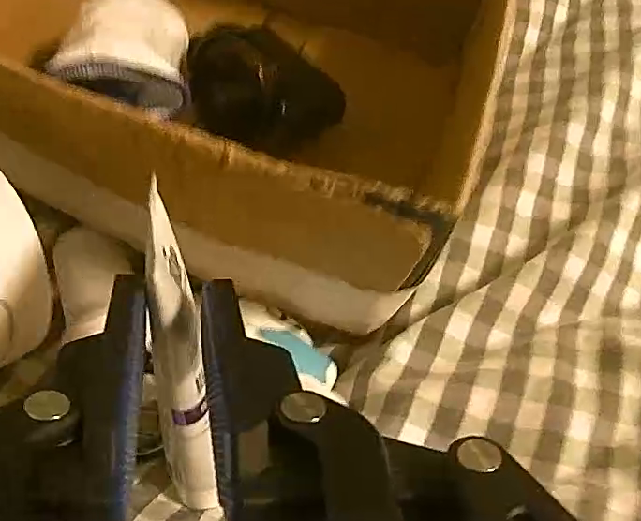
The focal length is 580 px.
Euclidean distance the surface at (622,17) to the surface at (416,339): 23.5 cm
estimated depth of the surface at (622,17): 29.4 cm
camera depth of the surface at (514,123): 28.8 cm
farther object (the surface at (193,136) | the surface at (416,339)): The surface at (416,339)
the surface at (514,123)–the surface at (148,123) distance: 20.6 cm
